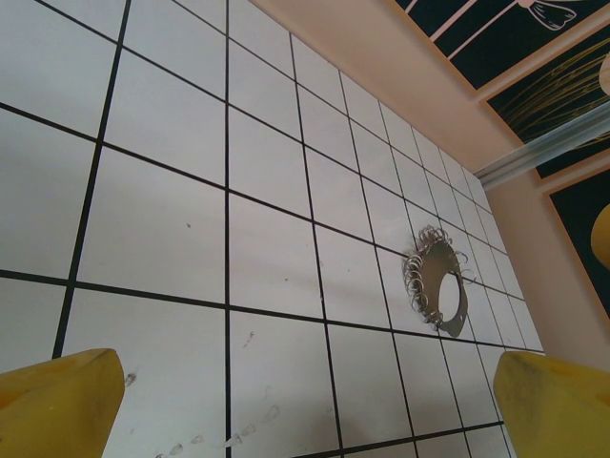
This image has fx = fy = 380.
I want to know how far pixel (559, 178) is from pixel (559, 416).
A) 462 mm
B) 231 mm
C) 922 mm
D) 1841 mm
C
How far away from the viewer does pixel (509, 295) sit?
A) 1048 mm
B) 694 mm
B
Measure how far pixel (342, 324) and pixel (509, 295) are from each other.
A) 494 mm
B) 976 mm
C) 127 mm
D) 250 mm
A
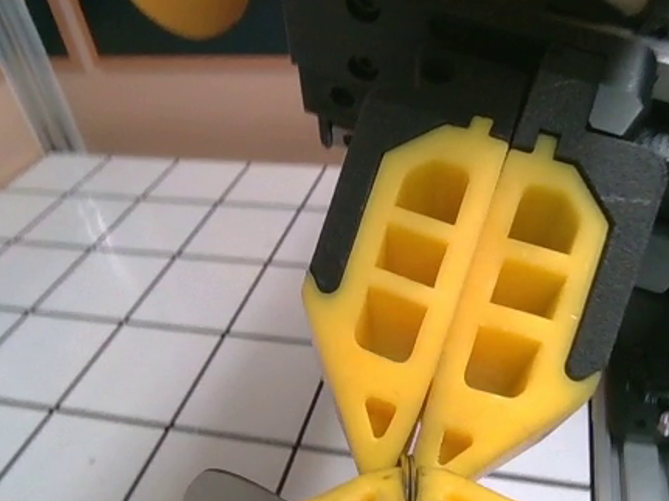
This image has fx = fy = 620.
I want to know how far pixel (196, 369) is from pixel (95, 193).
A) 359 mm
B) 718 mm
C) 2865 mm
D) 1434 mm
A
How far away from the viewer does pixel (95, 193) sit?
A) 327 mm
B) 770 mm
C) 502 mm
B
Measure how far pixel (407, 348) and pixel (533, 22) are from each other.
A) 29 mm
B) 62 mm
B
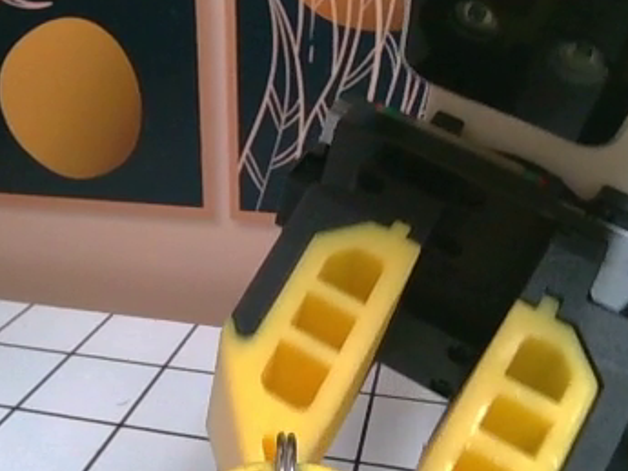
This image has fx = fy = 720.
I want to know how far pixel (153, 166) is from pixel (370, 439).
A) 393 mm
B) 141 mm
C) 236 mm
A
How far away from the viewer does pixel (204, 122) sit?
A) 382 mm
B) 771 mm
B
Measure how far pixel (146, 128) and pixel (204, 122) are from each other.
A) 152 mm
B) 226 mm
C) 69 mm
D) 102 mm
C
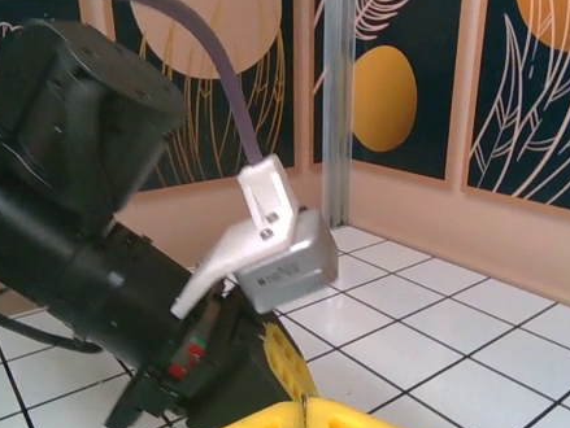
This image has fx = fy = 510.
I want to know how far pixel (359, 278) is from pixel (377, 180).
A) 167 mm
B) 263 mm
B
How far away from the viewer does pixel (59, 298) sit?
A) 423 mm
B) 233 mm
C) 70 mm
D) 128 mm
B
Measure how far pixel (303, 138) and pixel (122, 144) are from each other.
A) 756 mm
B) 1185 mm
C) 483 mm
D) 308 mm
A
